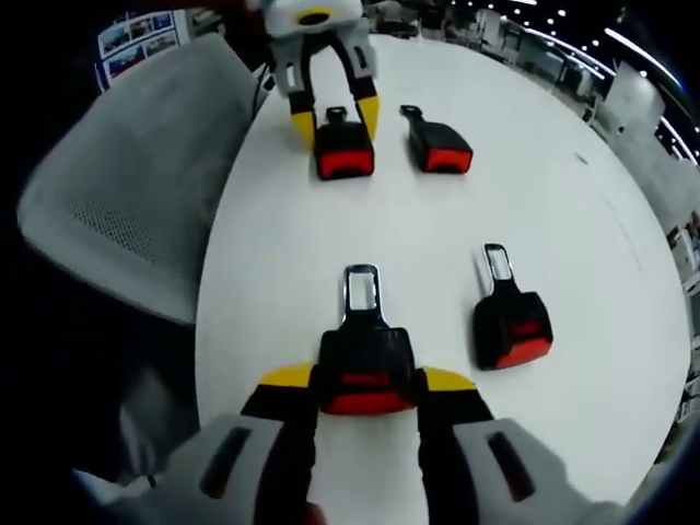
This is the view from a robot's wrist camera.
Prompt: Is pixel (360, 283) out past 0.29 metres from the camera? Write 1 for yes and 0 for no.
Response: 0

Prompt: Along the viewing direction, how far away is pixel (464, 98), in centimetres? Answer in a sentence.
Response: From where the picture was taken, pixel (464, 98) is about 31.0 centimetres away.

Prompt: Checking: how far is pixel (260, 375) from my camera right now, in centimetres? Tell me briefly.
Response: The distance from the camera to pixel (260, 375) is 12.4 centimetres.

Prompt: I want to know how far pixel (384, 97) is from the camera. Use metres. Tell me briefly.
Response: Pixel (384, 97) lies at roughly 0.288 metres from the camera.

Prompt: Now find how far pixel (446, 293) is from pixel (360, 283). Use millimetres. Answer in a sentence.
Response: Pixel (446, 293) lies at a distance from pixel (360, 283) of about 59 millimetres.

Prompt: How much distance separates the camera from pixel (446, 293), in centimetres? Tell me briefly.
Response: The distance between the lens and pixel (446, 293) is 14.8 centimetres.

